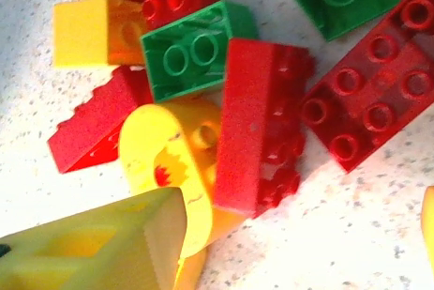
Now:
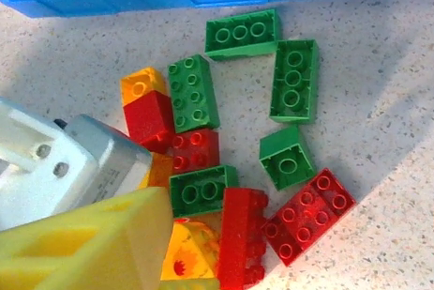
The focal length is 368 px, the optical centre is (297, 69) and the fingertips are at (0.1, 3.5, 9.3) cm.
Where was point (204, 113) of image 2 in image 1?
out of view
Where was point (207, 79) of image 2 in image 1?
out of view
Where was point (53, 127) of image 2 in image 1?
out of view
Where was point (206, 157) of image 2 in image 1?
out of view
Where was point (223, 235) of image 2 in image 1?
[226, 122]
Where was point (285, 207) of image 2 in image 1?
[339, 68]
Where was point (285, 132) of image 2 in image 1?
out of view
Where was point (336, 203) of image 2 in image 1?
out of view
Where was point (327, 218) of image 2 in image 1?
[427, 84]
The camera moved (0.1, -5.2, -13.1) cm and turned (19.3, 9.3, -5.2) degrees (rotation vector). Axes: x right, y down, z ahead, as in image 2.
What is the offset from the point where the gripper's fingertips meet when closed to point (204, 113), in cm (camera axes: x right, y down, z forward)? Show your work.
Match in image 1: out of view, so can't triangulate
Depth ≈ 29.3 cm
Right of the camera = (x - centre x) · depth / focal length = (204 - 297) · 29.3 / 368 = -7.4 cm
Down from the camera = (y - centre y) · depth / focal length = (113 - 69) · 29.3 / 368 = 3.5 cm
From the fingertips = (right, down, depth) - fingertips = (-7.4, 3.5, 29.3) - (0.1, 3.5, 9.3) = (-7.5, 0.0, 20.0) cm
Between the fingers? no
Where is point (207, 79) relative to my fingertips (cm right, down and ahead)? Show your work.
Match in image 1: out of view, so can't triangulate
Depth ≈ 31.7 cm
Right of the camera = (x - centre x) · depth / focal length = (207 - 297) · 31.7 / 368 = -7.8 cm
Down from the camera = (y - centre y) · depth / focal length = (79 - 69) · 31.7 / 368 = 0.9 cm
From the fingertips = (right, down, depth) - fingertips = (-7.8, 0.9, 31.7) - (0.1, 3.5, 9.3) = (-7.9, -2.6, 22.4) cm
Between the fingers? no
